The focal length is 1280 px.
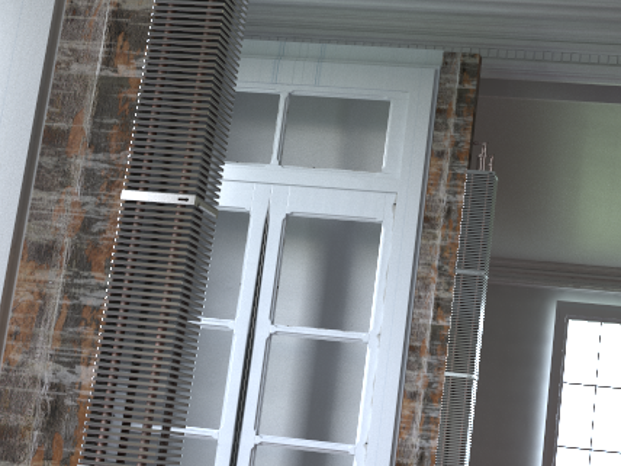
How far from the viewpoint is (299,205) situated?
17.1ft

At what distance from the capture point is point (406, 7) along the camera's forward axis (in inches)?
209

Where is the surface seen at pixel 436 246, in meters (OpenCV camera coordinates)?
(0.49, 0.05, 5.02)

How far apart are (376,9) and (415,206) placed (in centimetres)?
94

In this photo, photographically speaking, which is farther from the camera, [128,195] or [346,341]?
[346,341]

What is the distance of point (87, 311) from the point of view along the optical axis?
6.33ft

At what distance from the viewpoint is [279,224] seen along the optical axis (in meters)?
5.21

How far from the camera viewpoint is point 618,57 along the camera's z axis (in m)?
5.25

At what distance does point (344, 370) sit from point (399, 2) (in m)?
1.55

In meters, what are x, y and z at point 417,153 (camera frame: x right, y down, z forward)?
(0.43, -0.32, 5.11)

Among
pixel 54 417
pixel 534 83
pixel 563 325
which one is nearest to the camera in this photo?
pixel 54 417

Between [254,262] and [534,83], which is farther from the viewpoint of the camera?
[534,83]

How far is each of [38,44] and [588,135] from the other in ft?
17.4

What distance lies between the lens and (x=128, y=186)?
1931 millimetres

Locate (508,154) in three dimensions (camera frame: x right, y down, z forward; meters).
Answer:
(1.19, -0.47, 7.63)

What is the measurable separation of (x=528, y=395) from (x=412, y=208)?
657cm

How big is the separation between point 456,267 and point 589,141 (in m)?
2.41

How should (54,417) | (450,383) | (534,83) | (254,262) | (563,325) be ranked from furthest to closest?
(563,325), (534,83), (254,262), (450,383), (54,417)

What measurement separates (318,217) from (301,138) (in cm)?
57

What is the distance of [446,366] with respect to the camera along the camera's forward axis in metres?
4.88

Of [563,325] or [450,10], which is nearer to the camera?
[450,10]

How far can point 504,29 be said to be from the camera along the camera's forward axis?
5.34 metres

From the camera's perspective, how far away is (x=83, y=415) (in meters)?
1.90
